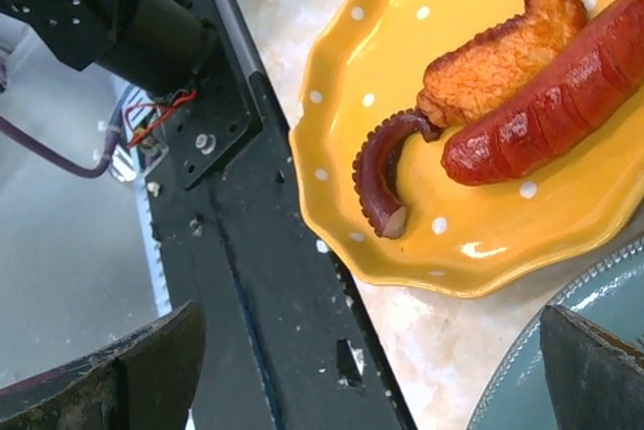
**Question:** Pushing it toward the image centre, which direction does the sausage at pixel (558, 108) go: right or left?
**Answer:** left

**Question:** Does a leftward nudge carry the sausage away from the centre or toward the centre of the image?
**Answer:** toward the centre

